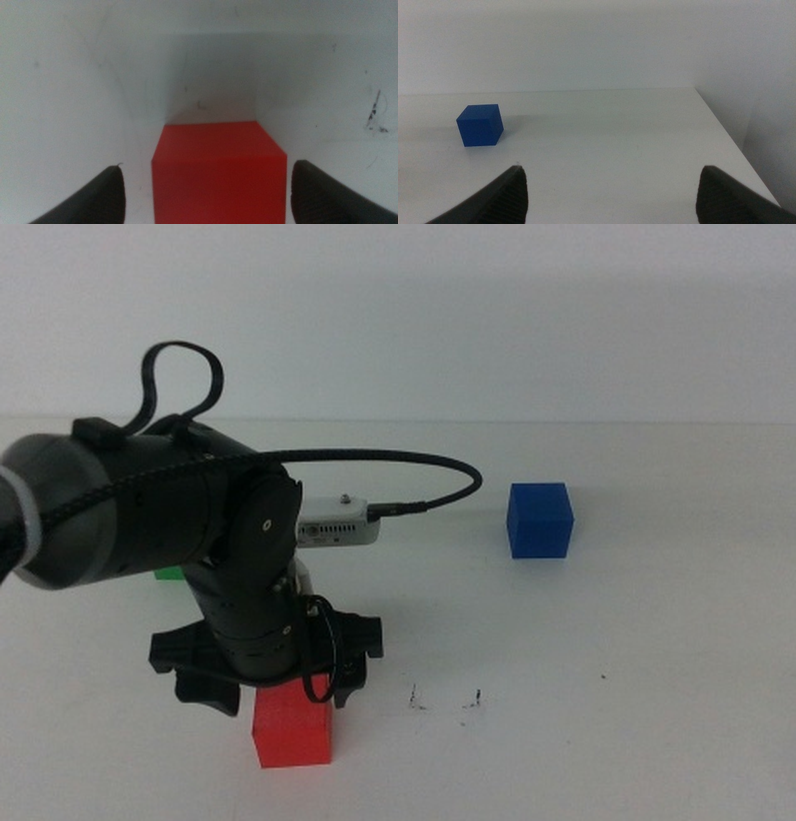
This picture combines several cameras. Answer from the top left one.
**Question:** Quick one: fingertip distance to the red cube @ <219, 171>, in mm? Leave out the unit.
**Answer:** 15

